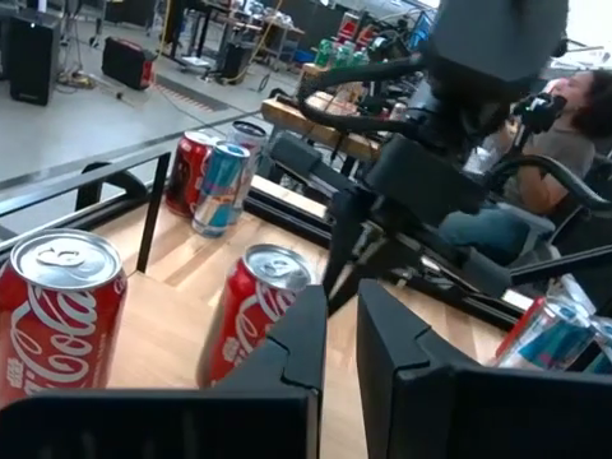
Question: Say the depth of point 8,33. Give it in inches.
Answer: I'd say 115 inches.

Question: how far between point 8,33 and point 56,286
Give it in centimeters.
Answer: They're about 373 centimeters apart.

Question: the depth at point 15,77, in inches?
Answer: Close to 121 inches.

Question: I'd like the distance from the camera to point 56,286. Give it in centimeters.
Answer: Close to 20 centimeters.

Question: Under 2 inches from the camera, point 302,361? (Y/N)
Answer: N.

